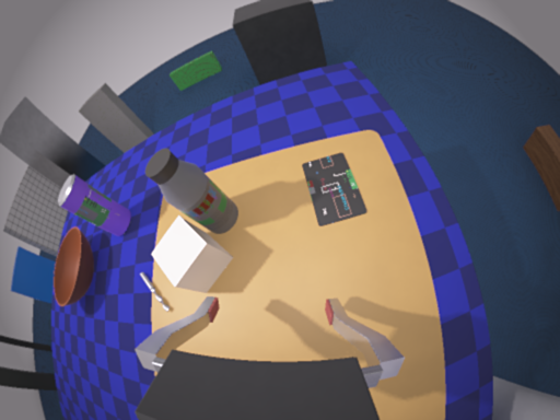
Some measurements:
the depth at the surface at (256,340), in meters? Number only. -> 0.191
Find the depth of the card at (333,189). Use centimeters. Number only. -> 23.8
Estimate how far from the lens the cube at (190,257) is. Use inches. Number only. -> 7.5
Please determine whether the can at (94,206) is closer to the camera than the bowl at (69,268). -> yep
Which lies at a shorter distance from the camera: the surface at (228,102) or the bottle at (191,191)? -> bottle at (191,191)
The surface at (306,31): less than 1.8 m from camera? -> yep
